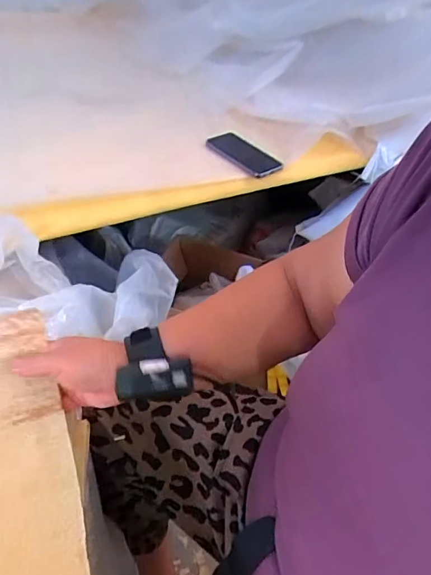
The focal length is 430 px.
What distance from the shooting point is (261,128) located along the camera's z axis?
2.991ft

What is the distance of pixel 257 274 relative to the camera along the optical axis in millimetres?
443

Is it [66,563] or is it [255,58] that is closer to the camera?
[66,563]

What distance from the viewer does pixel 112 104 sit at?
0.996 metres

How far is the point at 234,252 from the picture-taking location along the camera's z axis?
1234mm

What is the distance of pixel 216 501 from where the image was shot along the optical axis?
503 mm

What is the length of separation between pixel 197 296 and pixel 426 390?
0.858m

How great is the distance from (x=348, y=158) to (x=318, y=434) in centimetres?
72.5

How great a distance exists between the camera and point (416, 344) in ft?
0.903

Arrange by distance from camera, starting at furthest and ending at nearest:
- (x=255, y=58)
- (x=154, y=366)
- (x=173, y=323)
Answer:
(x=255, y=58) → (x=173, y=323) → (x=154, y=366)

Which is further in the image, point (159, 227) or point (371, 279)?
point (159, 227)

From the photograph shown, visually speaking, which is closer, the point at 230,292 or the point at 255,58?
the point at 230,292

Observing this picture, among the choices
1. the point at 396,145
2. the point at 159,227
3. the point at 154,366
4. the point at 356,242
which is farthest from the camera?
the point at 159,227

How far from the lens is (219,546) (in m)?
0.498

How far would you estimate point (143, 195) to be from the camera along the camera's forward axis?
736 millimetres

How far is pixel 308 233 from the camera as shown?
3.550 ft

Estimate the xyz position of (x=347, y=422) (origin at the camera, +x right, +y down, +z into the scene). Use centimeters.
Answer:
(9.1, 9.3, 29.2)

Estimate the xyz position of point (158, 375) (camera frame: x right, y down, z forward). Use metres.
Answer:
(-0.052, 0.079, 0.383)

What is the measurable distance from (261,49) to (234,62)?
76 millimetres

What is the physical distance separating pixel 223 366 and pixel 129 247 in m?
0.990

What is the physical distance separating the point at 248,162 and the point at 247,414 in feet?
1.661

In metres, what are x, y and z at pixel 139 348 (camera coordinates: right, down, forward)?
(-0.075, 0.060, 0.423)

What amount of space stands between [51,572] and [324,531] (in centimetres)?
26.2
